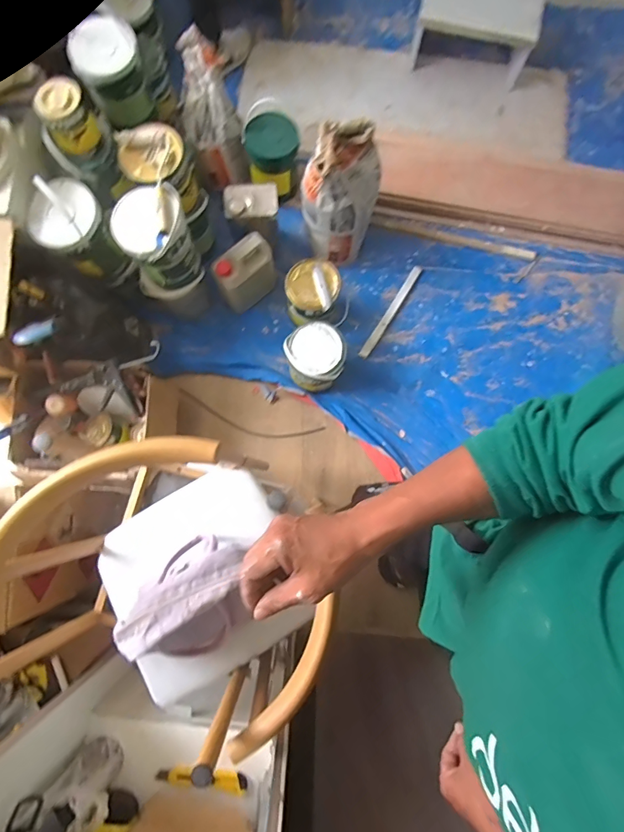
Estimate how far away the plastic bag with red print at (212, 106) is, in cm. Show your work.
Edge pixels: (184, 32), (244, 183)
Physical size ≈ 48.9 cm
Apparent size = √((244 - 184)² + (183 - 32)²) = 162 px
Focal length ≈ 430 px
Distance from the camera = focal length · physical size / apparent size = 430 · 48.9 / 162 = 129.8 cm
